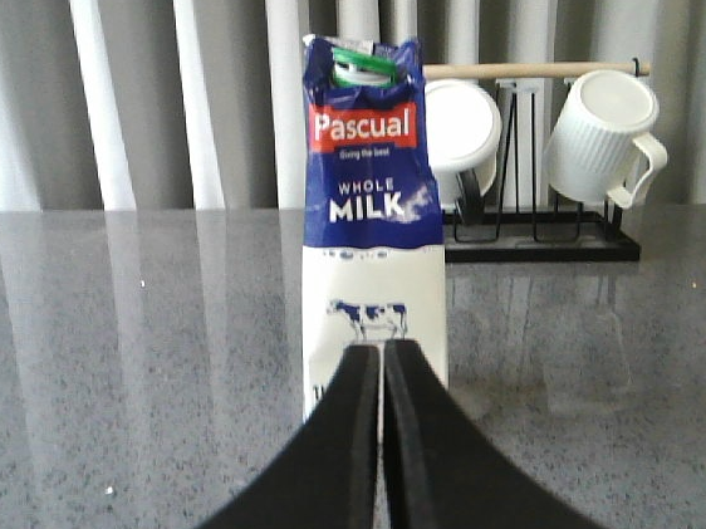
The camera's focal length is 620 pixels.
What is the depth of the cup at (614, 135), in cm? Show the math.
Physical span: about 11.3 cm
Edges: (587, 201), (637, 80)
Span in pixels = sqrt((637 - 587)^2 + (201 - 80)^2) = 131 px
Distance from the camera = focal length * physical span / span in pixels = 620 * 11.3 / 131 = 53.5 cm
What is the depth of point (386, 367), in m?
0.10
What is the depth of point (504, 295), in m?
0.50
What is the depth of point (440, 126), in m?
0.52
